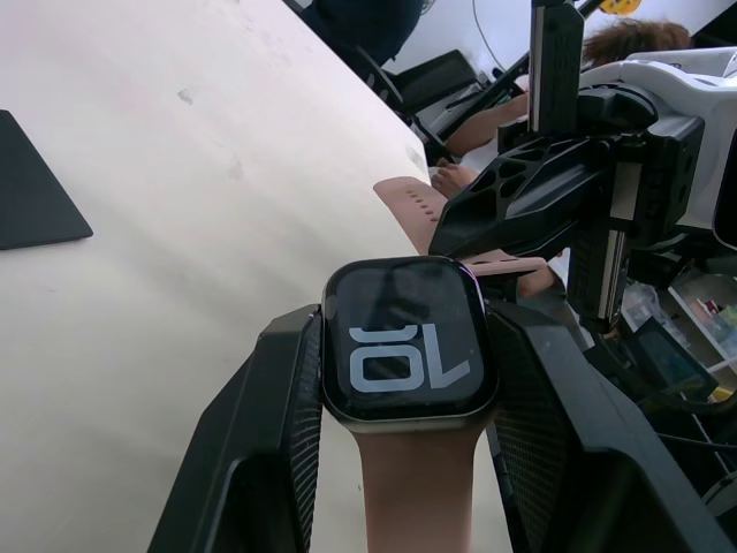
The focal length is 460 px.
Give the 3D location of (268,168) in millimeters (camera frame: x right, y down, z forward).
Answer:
(-63, -68, 287)

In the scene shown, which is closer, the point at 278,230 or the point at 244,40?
the point at 278,230

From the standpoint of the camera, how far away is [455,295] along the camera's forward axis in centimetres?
9.8

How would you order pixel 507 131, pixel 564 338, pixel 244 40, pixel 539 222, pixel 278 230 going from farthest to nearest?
pixel 244 40
pixel 278 230
pixel 507 131
pixel 539 222
pixel 564 338

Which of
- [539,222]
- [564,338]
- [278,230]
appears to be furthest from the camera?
[278,230]

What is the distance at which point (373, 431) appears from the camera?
8.4 centimetres

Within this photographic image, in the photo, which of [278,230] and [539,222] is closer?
[539,222]

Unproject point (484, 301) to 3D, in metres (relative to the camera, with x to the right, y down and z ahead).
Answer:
(0.026, 0.006, 0.101)

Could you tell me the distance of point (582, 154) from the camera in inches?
5.28

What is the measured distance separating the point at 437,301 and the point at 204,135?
21.1cm

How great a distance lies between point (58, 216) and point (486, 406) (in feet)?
0.499

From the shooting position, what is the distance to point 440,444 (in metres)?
0.087

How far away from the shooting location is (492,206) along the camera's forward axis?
4.77 inches

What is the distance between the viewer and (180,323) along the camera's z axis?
0.553 ft

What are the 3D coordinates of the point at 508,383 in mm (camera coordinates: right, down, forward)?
(25, 19, 82)

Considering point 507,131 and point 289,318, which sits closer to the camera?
point 289,318

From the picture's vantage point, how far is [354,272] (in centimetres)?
10.4

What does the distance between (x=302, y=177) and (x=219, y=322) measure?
0.157 m

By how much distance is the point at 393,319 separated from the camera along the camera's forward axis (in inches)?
3.70

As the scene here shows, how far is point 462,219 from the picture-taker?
0.123 meters

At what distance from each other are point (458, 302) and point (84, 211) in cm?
14.6

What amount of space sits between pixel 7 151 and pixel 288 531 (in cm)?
16.2
